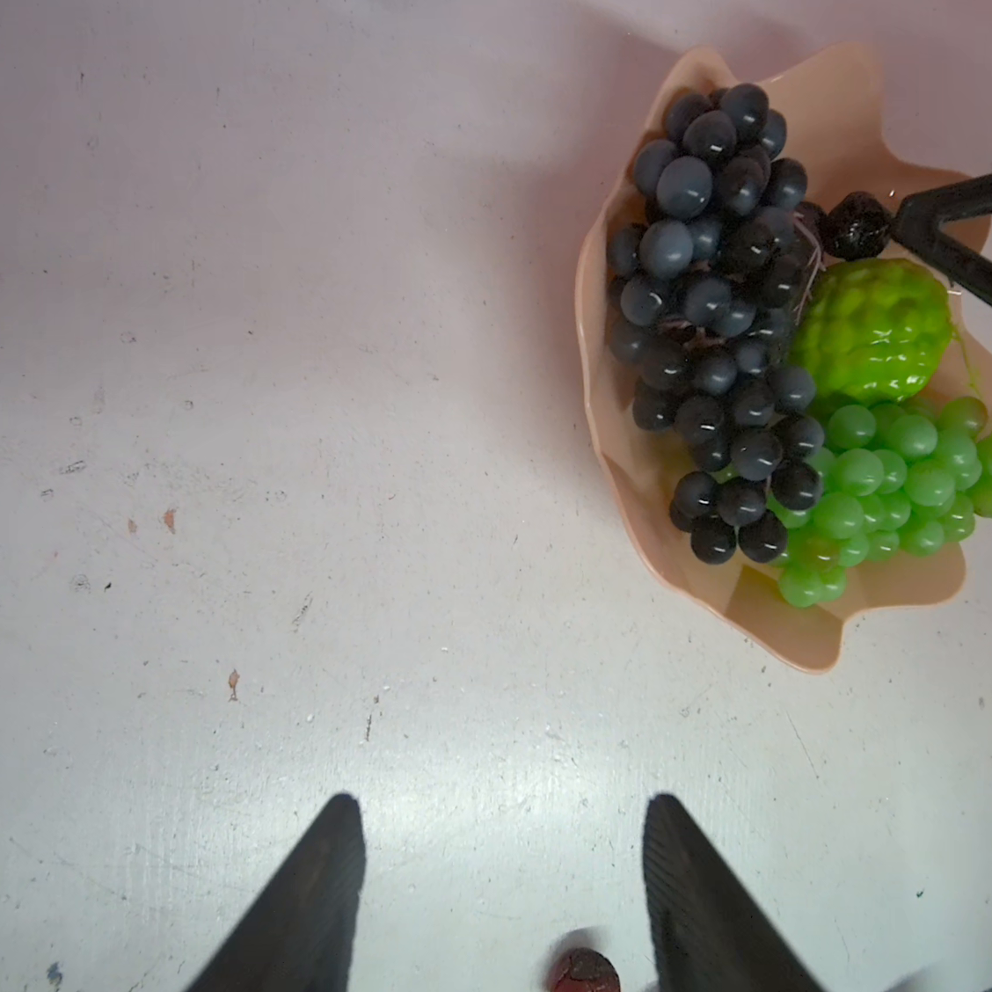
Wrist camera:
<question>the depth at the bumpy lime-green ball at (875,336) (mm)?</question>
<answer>Roughly 255 mm.</answer>
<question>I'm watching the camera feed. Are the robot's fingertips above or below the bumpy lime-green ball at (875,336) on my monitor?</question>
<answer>Below.</answer>
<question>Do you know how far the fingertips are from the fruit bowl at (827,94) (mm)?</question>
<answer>Roughly 314 mm.</answer>
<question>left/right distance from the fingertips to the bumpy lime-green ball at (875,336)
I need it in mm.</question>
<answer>165 mm right.</answer>
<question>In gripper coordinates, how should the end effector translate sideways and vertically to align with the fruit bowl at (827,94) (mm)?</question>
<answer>150 mm right, 120 mm up.</answer>
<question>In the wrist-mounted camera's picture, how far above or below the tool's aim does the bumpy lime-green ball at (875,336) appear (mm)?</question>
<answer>32 mm up.</answer>
